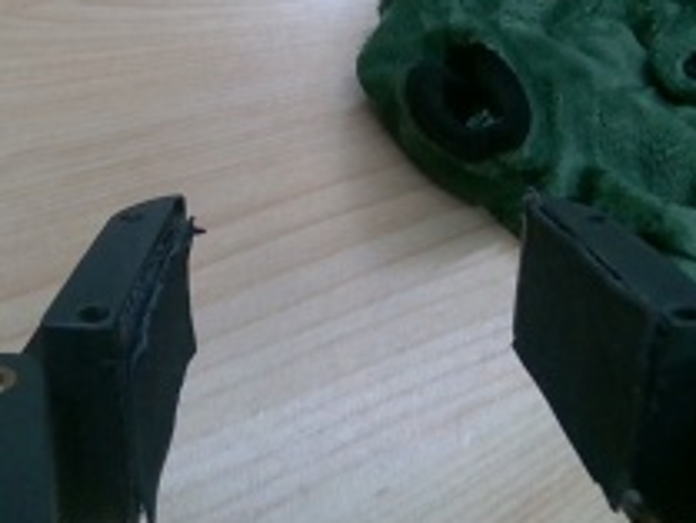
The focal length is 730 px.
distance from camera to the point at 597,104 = 214 mm
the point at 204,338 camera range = 185 mm
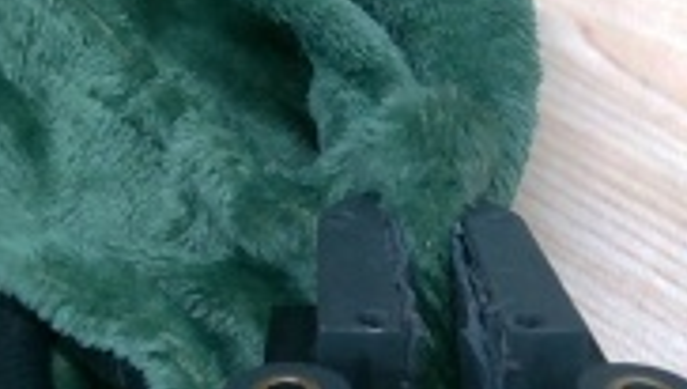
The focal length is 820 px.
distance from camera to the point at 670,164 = 157 mm
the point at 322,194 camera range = 103 mm
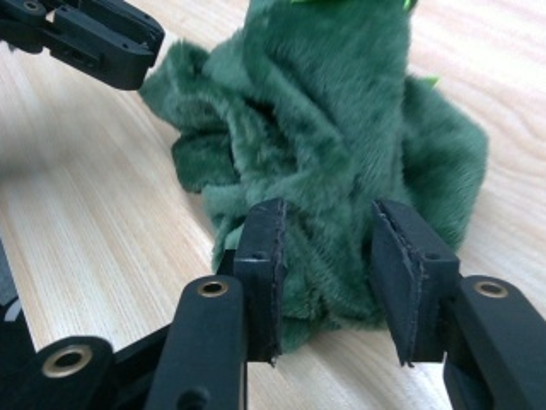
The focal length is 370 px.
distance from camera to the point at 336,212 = 106 mm
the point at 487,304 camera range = 62 mm
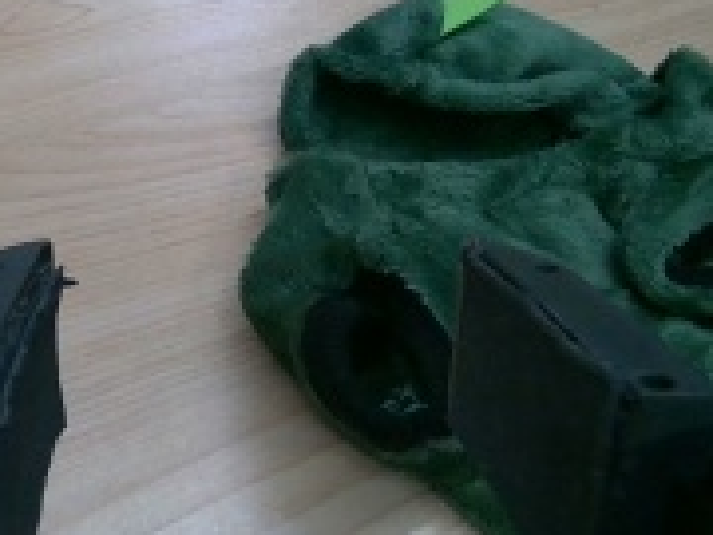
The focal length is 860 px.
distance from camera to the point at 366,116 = 259 mm
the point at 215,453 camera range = 197 mm
